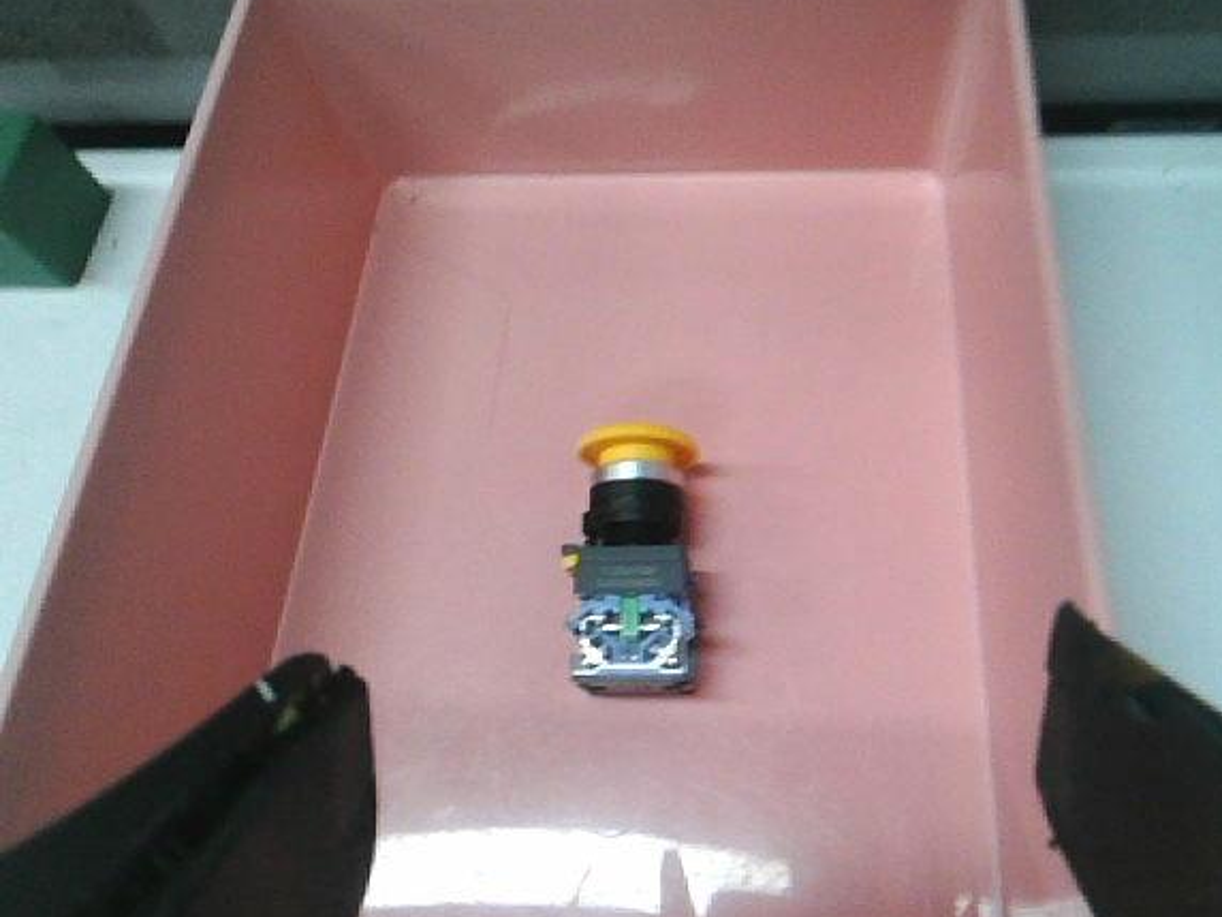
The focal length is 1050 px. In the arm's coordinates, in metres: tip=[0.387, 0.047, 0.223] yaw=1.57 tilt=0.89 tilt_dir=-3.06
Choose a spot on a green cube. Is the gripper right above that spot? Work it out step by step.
Green cube: at (54, 204)
Going straight down, the gripper lands at: (780, 914)
Error right in the picture ≈ -0.255 m
Error up in the picture ≈ 0.244 m
Picture right, in the arm's axes = (cos(yaw), sin(yaw)) = (cos(1.57), sin(1.57)) = (0.001, 1.000)
Picture up, in the arm's axes = (-sin(yaw), cos(yaw)) = (-1.000, 0.001)
Move = error right × picture right + error up × picture up = -0.255 × (0.001, 1.000) + 0.244 × (-1.000, 0.001) = (-0.244, -0.255) m
Goal = tip + move = (0.387, 0.047) + (-0.244, -0.255) = (0.143, -0.208) m
Distance to move = √((-0.244)² + (-0.255)²) = 0.353 m
Lined up (within 0.02 m)? 0.353 ≥ 0.02, so no
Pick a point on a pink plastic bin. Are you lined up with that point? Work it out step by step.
Pink plastic bin: at (515, 201)
Going straight down, the gripper lands at: (780, 914)
Error right in the picture ≈ -0.086 m
Error up in the picture ≈ 0.249 m
Picture right, in the arm's axes = (cos(yaw), sin(yaw)) = (cos(1.57), sin(1.57)) = (0.001, 1.000)
Picture up, in the arm's axes = (-sin(yaw), cos(yaw)) = (-1.000, 0.001)
Move = error right × picture right + error up × picture up = -0.086 × (0.001, 1.000) + 0.249 × (-1.000, 0.001) = (-0.249, -0.086) m
Goal = tip + move = (0.387, 0.047) + (-0.249, -0.086) = (0.138, -0.039) m
Distance to move = √((-0.249)² + (-0.086)²) = 0.263 m
Lined up (within 0.02 m)? 0.263 ≥ 0.02, so no
